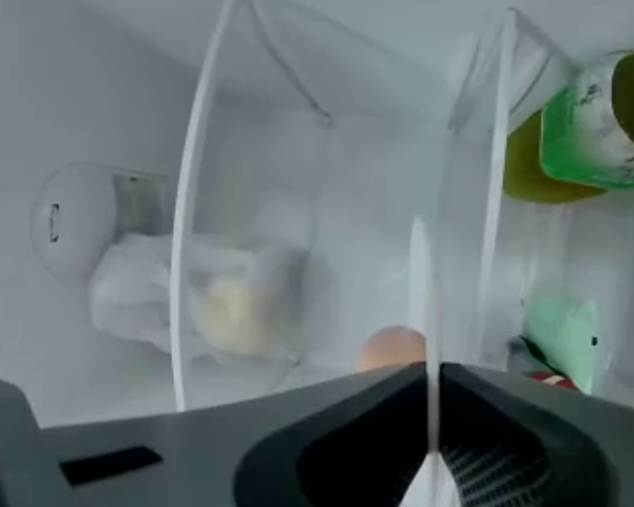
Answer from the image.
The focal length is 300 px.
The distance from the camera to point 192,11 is 237 mm.
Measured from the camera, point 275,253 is 395 mm away.
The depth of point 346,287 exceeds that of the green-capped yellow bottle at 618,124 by 365 mm.
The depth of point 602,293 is 333 mm.
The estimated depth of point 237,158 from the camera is 504 mm.
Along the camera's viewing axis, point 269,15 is 225 mm out.
